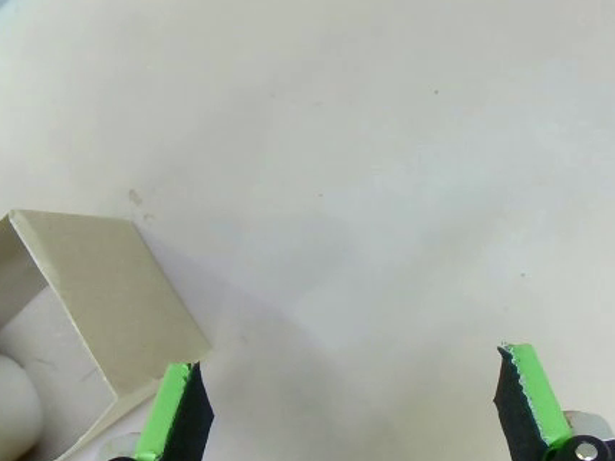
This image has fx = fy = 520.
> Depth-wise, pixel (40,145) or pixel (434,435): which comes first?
Pixel (434,435)
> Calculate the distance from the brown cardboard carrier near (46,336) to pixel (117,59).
16.4 cm
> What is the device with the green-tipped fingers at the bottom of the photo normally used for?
Grasping and holding objects
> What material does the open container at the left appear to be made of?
Cardboard
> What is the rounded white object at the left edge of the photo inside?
An open box
